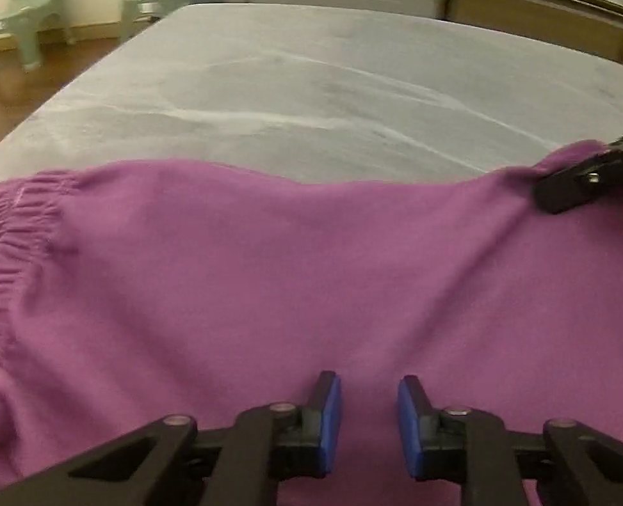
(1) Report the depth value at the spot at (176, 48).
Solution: 15.2 inches
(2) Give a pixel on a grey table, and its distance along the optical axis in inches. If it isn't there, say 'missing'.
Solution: (363, 90), 12.5 inches
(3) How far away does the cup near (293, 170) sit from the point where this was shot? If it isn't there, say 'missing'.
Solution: missing
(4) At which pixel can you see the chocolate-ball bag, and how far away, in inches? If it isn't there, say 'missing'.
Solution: missing
